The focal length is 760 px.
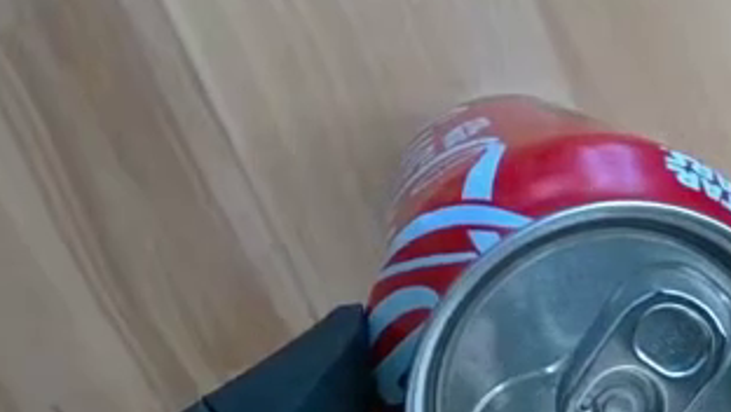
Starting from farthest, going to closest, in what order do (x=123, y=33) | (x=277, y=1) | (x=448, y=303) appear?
(x=123, y=33)
(x=277, y=1)
(x=448, y=303)

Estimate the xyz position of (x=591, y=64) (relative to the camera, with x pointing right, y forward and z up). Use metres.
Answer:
(0.063, 0.204, 0.040)

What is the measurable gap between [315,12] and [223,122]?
36 millimetres

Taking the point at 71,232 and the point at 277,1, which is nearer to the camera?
the point at 277,1

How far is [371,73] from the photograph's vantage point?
0.663ft

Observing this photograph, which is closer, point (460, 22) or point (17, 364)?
point (460, 22)

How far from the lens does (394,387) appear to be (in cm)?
9.5

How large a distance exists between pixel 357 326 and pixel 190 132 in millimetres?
263

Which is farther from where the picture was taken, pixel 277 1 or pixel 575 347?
pixel 277 1

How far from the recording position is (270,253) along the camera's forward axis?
1.186ft

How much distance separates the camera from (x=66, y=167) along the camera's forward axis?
34.8 centimetres

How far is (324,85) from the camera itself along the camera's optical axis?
0.202 metres

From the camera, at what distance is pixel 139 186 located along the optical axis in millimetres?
351

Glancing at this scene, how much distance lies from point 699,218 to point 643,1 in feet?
0.449

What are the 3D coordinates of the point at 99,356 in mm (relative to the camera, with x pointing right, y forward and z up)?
(-114, 366, -67)

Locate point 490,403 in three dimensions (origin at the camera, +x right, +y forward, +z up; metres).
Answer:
(0.015, 0.090, -0.024)

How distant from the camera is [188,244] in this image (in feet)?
1.175

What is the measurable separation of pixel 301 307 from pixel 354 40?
192 mm

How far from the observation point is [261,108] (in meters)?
0.203

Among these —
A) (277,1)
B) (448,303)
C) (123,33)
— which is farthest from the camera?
(123,33)

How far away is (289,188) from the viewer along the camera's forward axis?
0.207 m

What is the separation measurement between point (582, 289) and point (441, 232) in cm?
2.0
